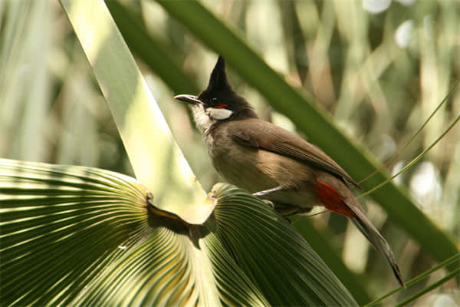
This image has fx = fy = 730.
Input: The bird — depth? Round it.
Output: 44 cm.
